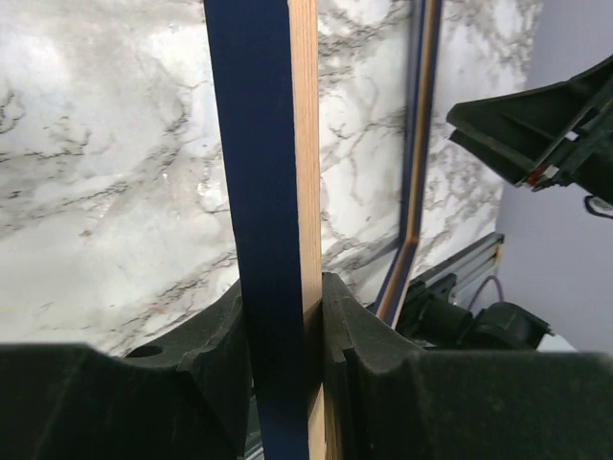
> Camera distance of the point at (215, 223) (millimetres)? No need to be exact. Tell me briefly.
Depth: 249 mm.
> Camera distance of the point at (455, 182) (millimetres)? No need to be exact. Tell me briefly.
Depth: 511 mm.
> Camera distance of the point at (181, 108) (millimetres)? No need to be exact. Tell me briefly.
Depth: 211 mm.
> Camera distance of the point at (82, 161) (millimetres)? No need to be exact. Tell me briefly.
Depth: 183 mm.
> Camera distance of the point at (489, 212) (millimetres)? No need to be exact. Tell me briefly.
Depth: 649 mm.
> Camera distance of the point at (431, 276) (millimetres)? No need to be exact. Tell me briefly.
Depth: 538 mm.
> How far into the scene is the point at (351, 162), counting from the camera (millimetres)? No need to be exact. Tell me briefly.
Somewhere near 335 mm.
> The point at (489, 212) from the point at (431, 276), distance (millimetres)? No need to be exact. Tell me briefly.
I'd say 203 mm.
